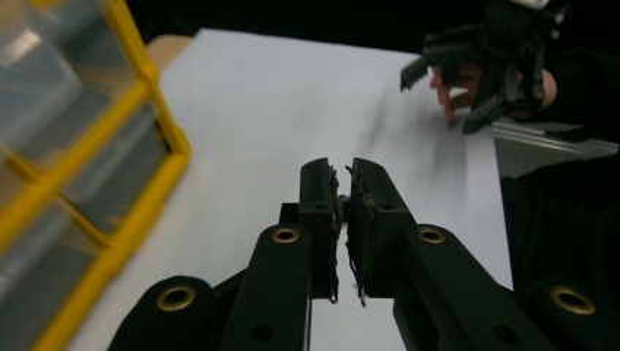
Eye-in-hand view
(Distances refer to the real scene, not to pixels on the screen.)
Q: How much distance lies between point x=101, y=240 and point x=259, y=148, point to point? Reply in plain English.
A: ~19.2 cm
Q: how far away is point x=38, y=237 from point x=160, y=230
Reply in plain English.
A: The distance is about 11.6 cm.
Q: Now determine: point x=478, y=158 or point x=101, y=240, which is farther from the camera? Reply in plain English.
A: Point x=478, y=158 is more distant.
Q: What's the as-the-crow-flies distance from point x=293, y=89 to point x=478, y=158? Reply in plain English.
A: ~26.7 cm
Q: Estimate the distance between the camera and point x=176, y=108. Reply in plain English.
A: I'd say 44.3 cm.
